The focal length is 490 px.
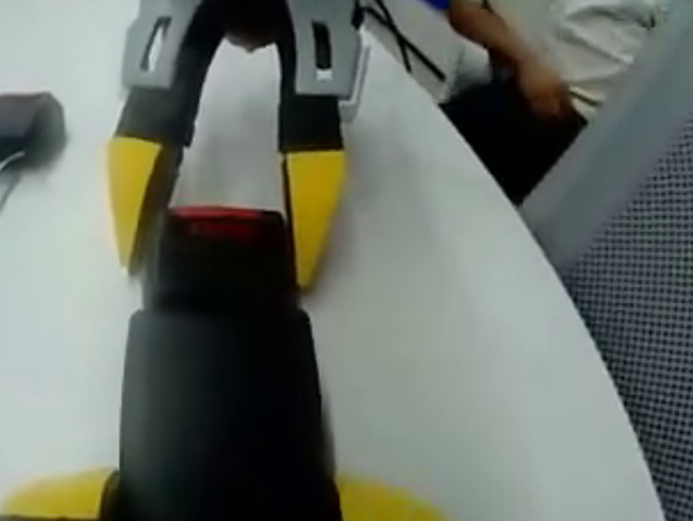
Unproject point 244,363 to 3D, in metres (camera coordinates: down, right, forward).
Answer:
(0.025, -0.024, 0.112)

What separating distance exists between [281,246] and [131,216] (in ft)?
0.183

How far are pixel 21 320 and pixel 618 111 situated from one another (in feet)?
0.984

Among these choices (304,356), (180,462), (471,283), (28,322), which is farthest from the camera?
(471,283)

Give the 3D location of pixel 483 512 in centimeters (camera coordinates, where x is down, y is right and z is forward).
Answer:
(7.8, 4.8, 13.7)

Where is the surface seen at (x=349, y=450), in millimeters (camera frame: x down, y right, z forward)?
(58, 3, 143)

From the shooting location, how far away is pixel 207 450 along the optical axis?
98 mm

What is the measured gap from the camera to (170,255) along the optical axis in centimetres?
14.5

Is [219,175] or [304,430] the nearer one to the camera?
[304,430]

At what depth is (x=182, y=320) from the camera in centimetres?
11.7

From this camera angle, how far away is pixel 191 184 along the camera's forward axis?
21.9cm

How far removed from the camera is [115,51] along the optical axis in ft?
1.086

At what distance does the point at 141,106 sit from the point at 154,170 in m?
0.027

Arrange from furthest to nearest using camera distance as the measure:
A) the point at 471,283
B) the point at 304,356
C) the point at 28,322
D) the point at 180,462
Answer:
the point at 471,283 > the point at 28,322 > the point at 304,356 > the point at 180,462

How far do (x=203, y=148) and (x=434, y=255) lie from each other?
13.2 cm

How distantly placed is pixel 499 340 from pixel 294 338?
0.346 feet

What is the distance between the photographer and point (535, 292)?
220 millimetres

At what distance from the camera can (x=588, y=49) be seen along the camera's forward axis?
673 mm

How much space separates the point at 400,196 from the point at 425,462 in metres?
0.142

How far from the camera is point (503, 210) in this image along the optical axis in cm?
26.6

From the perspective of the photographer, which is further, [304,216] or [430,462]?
[304,216]

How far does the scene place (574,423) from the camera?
17.0 centimetres

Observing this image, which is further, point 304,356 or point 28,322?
point 28,322
